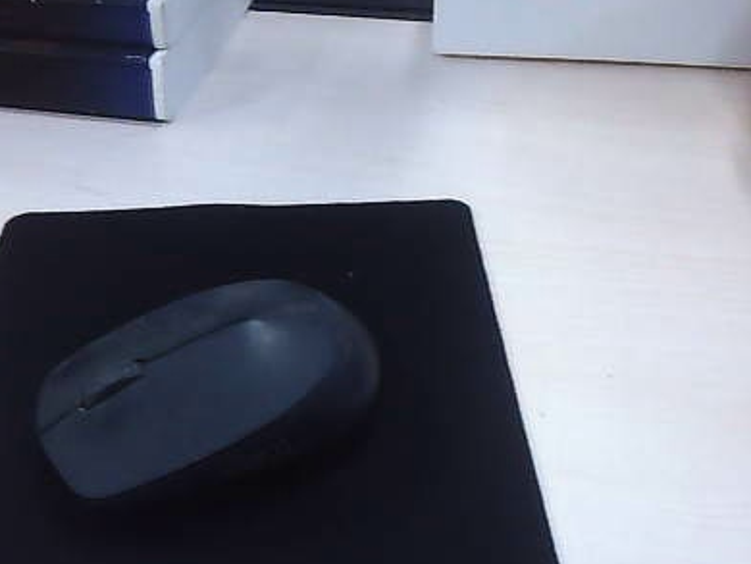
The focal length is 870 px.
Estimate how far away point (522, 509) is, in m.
0.241
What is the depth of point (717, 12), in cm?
40.4
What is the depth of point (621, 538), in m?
0.235
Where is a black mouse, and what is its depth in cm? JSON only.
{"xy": [241, 376], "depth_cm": 23.6}
